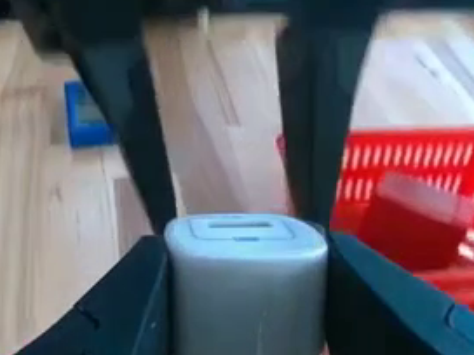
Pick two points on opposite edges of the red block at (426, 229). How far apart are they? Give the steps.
Actual size ≈ 5.5 cm
Opposite edges: (368, 208), (461, 243)
Apparent size = √((461 − 368)² + (243 − 208)²) = 99 px
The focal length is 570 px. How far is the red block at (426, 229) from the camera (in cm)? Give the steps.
Depth = focal length × actual size / apparent size = 570 × 5.5 / 99 = 31.7 cm
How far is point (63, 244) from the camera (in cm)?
34.7
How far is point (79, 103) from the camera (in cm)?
43.3
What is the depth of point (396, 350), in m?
0.073
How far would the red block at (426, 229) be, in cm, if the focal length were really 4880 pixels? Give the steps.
Depth = focal length × actual size / apparent size = 4880 × 5.5 / 99 = 271.1 cm
